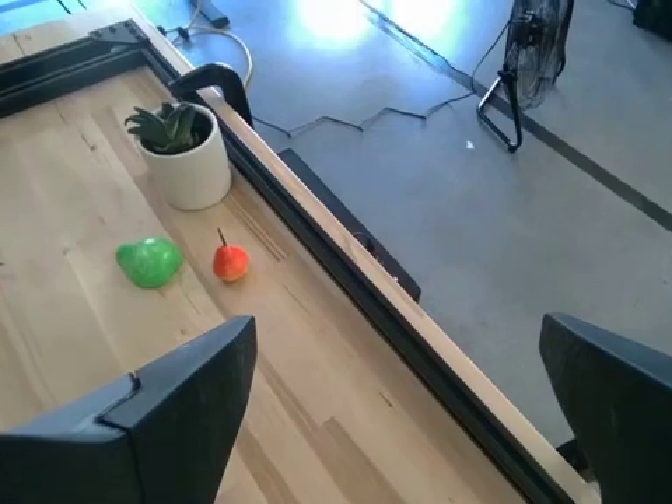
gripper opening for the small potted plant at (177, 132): 7 cm
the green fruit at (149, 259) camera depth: 40 cm
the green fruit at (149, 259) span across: 6 cm
